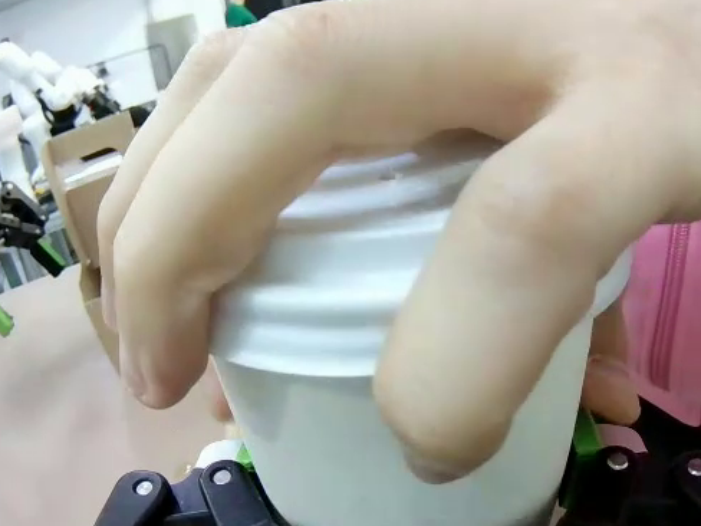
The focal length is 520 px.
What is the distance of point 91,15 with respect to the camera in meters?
5.08

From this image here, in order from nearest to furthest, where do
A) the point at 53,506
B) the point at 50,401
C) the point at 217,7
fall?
the point at 53,506, the point at 50,401, the point at 217,7

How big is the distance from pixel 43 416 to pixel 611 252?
1.637 ft

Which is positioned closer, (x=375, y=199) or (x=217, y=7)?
(x=375, y=199)

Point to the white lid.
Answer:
[361,286]

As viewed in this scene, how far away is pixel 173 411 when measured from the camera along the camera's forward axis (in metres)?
0.40

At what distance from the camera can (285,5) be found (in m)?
5.75

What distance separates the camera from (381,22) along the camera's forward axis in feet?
0.24

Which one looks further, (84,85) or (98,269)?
(84,85)

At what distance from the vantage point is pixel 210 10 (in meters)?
5.56

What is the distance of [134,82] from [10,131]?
597.2 cm

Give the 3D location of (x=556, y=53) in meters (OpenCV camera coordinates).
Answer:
(0.031, -0.032, 0.071)

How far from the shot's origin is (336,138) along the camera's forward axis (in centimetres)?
7.6

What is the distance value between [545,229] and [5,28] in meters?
6.83

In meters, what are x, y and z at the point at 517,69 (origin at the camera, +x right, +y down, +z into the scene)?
(0.025, -0.029, 0.072)

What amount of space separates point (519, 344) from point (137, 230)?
6.1 centimetres

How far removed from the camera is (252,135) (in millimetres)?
76

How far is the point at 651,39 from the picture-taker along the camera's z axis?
2.85 inches
